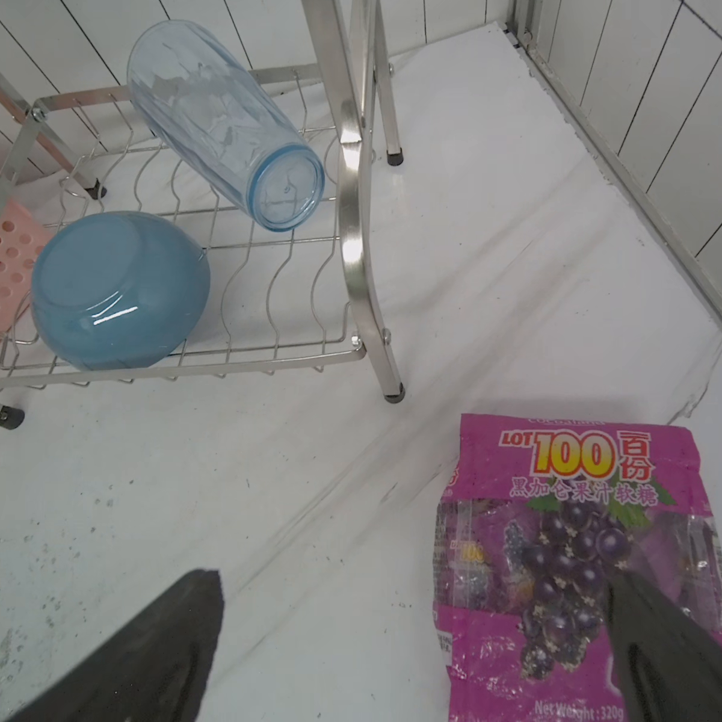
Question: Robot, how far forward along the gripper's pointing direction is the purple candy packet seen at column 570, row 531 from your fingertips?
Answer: Approx. 0.084 m

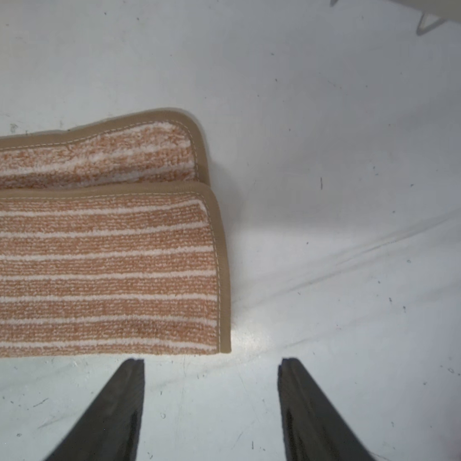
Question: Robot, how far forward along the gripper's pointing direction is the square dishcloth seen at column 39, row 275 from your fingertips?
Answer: Approx. 0.083 m

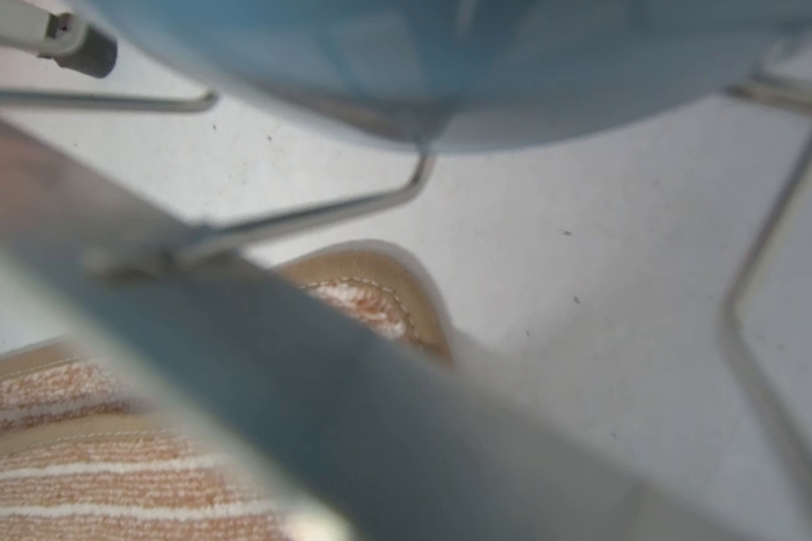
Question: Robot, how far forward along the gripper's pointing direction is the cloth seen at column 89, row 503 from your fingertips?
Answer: Approx. 0.018 m

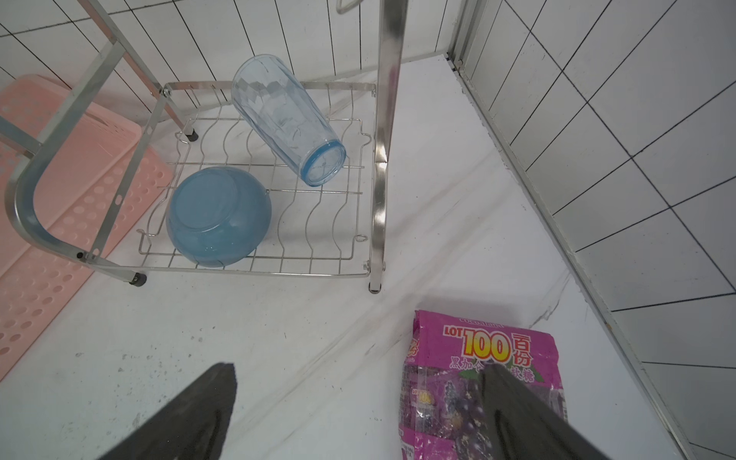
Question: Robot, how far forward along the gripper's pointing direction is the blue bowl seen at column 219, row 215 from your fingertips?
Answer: Approx. 0.180 m

